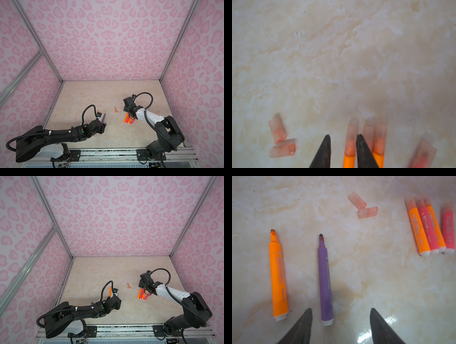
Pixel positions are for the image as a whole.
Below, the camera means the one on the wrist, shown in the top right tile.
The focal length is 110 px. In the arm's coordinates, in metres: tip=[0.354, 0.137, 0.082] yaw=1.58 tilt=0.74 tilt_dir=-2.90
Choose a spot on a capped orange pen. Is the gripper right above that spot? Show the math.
Capped orange pen: at (349, 163)
Going straight down, the gripper lands at: (351, 127)
Error right in the image ≈ -0.003 m
Error up in the image ≈ -0.040 m
Image right, in the arm's axes = (cos(yaw), sin(yaw)) = (cos(1.58), sin(1.58)) = (-0.009, 1.000)
Image up, in the arm's axes = (-sin(yaw), cos(yaw)) = (-1.000, -0.009)
Move = error right × image right + error up × image up = -0.003 × (-0.009, 1.000) + (-0.040) × (-1.000, -0.009) = (0.040, -0.003) m
Target = tip + move = (0.354, 0.137) + (0.040, -0.003) = (0.394, 0.134) m
Length of the move = √(0.040² + (-0.003)²) = 0.040 m
Lined up (within 0.02 m)? 0.040 ≥ 0.02, so no
